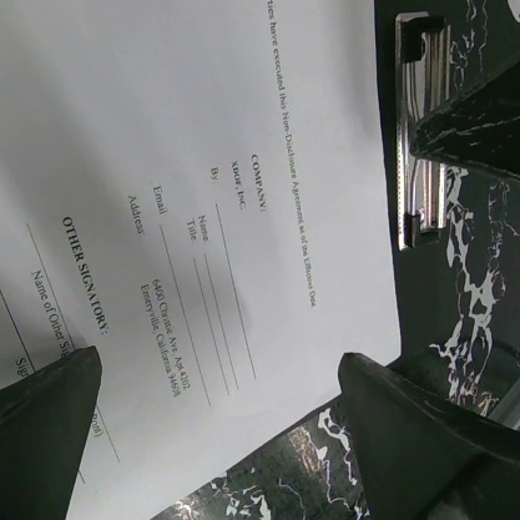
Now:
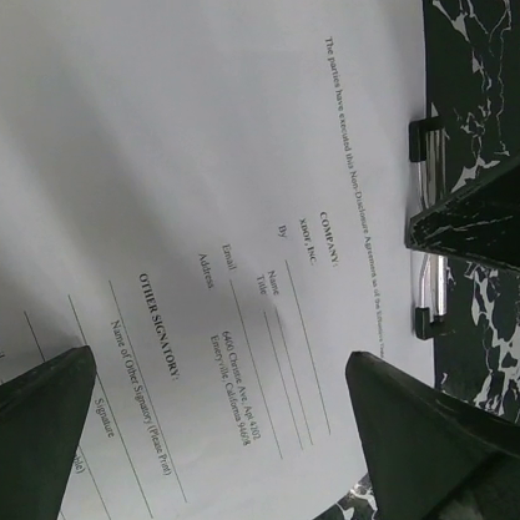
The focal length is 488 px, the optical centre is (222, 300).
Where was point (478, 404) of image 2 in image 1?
[449, 352]
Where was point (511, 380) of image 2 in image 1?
[480, 328]
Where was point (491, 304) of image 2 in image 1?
[465, 247]
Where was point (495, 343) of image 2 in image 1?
[467, 288]
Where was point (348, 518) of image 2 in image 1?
[319, 458]
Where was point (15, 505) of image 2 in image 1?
on the gripper
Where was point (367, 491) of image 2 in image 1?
[340, 431]
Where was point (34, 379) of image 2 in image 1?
on the gripper
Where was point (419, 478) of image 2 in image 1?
on the gripper
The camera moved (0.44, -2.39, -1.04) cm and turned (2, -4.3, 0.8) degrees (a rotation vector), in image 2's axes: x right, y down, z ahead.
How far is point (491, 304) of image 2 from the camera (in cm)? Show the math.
Same point in image 1: (465, 247)
Lens distortion: small
With the camera's turn undone = (465, 247) rotated by (-2, 4.3, -0.8) degrees = (511, 259)
Disparity in y = 259 − 304 = -45 px
Pixels from centre = 259 − 300 = -41 px
Depth = (focal length × move down − pixels from centre × move ahead) / disparity = (488 × (-2.39) − (-41) × (-1.04)) / (-45) = (-1166.32 − 42.64) / (-45) = -1208.96 / (-45) = 26.9 cm
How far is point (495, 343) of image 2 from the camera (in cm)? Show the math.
Same point in image 1: (467, 288)
Lens distortion: small
With the camera's turn undone = (467, 288) rotated by (-2, 4.3, -0.8) degrees = (515, 301)
Disparity in y = 301 − 343 = -42 px
Pixels from centre = 301 − 300 = 1 px
Depth = (focal length × move down − pixels from centre × move ahead) / disparity = (488 × (-2.39) − 1 × (-1.04)) / (-42) = (-1166.32 − (-1.04)) / (-42) = -1165.28 / (-42) = 27.7 cm
